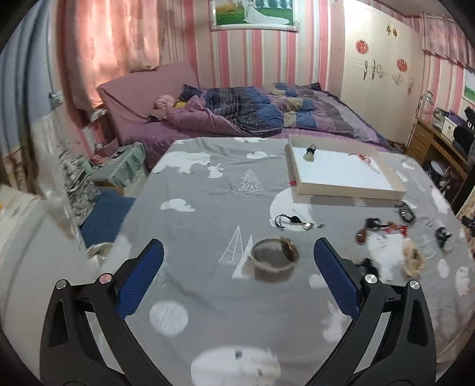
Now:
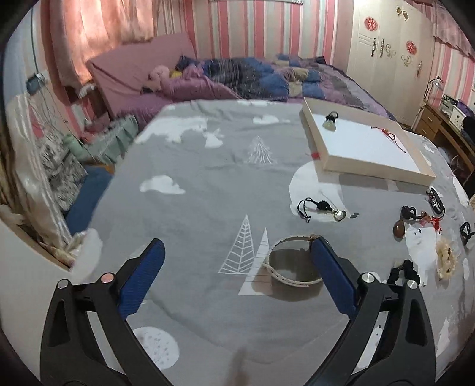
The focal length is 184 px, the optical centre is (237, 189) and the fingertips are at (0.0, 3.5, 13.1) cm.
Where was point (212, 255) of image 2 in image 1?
[214, 251]
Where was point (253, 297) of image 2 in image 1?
[242, 279]
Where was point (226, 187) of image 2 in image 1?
[224, 207]
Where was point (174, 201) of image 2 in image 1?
[187, 216]
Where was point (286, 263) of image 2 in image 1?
[264, 257]
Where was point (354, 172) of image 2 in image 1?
[325, 194]
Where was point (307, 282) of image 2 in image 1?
[278, 269]
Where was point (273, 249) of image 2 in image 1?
[255, 248]
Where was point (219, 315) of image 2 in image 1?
[218, 291]
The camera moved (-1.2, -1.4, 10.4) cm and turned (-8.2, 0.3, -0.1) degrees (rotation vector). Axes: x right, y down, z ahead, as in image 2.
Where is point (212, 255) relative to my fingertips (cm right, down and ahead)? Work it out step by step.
Same point in image 1: (214, 251)
Lens distortion: small
Corrected for the turn = (214, 251) rotated by (8.2, -0.3, 0.1) degrees = (214, 223)
Parallax in y = 223 - 255 = -32 px
Pixels from centre = 223 - 189 = 34 px
Depth = (focal length * move down - pixels from centre * move ahead) / parallax = (184 * (-1.4) - 34 * 10.4) / (-32) = (-257.6 - 353.6) / (-32) = -611.2 / (-32) = 19.1 cm
Right of the camera ≈ -2.7 cm
Down from the camera ≈ 7.2 cm
Offset = (right, down, depth) - fingertips = (-2.7, 7.2, 19.1) - (0.0, 3.5, 13.1) = (-2.7, 3.7, 6.0) cm
Is that point where the fingertips would close? no
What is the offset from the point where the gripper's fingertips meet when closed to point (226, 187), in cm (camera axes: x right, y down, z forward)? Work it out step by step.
Same point in image 1: (224, 207)
Lens distortion: small
Corrected for the turn = (224, 207) rotated by (8.2, -0.3, 0.1) degrees = (223, 181)
Parallax in y = 181 - 187 = -6 px, too small to triangulate
Depth ≈ 26.1 cm
Right of the camera = (x - centre x) * depth / focal length = (226 - 237) * 26.1 / 184 = -1.6 cm
Down from the camera = (y - centre y) * depth / focal length = (187 - 189) * 26.1 / 184 = -0.3 cm
Offset = (right, down, depth) - fingertips = (-1.6, -0.3, 26.1) - (0.0, 3.5, 13.1) = (-1.6, -3.8, 13.0) cm
Is that point where the fingertips would close? no
